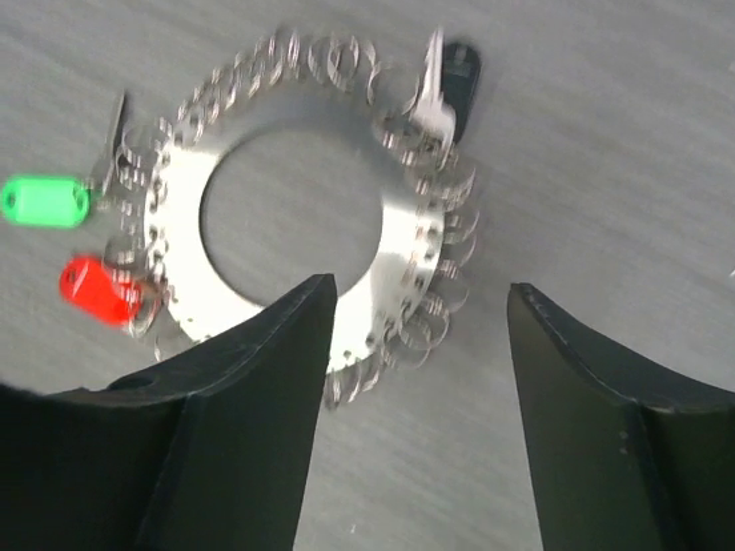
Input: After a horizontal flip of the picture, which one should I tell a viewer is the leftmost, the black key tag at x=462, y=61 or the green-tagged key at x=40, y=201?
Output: the black key tag
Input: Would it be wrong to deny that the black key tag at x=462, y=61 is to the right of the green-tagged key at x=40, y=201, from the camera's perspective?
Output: yes
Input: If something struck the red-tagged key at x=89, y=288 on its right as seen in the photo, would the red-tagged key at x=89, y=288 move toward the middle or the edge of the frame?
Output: the edge
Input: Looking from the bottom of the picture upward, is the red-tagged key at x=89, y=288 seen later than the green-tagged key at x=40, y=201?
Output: no
